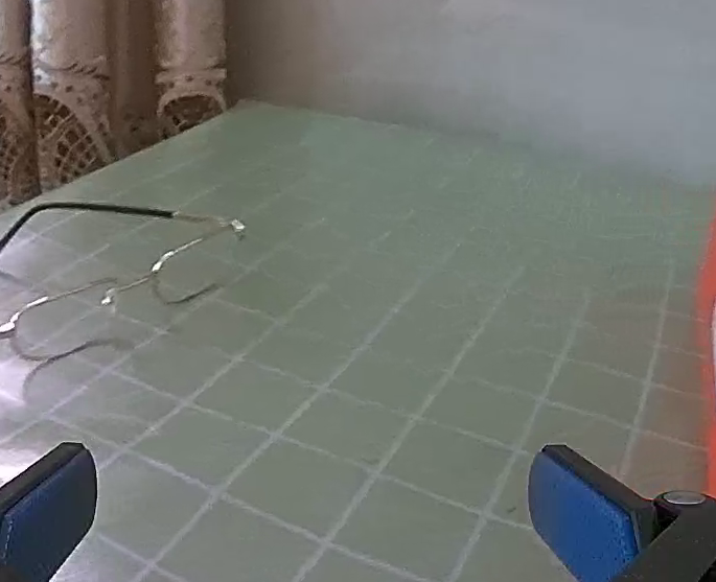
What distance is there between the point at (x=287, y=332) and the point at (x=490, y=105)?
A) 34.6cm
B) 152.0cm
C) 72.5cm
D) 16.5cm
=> A) 34.6cm
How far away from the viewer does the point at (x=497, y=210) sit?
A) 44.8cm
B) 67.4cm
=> A) 44.8cm
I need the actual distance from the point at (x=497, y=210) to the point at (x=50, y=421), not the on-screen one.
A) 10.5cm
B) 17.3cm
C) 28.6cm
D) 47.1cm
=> C) 28.6cm
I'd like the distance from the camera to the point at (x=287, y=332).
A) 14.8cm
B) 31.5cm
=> B) 31.5cm
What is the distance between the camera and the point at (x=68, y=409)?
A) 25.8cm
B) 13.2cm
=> A) 25.8cm
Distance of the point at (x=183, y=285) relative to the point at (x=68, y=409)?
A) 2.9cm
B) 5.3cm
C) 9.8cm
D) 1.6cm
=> C) 9.8cm
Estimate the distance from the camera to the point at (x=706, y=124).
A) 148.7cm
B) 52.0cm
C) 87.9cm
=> B) 52.0cm
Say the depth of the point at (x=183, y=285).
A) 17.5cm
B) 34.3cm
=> B) 34.3cm
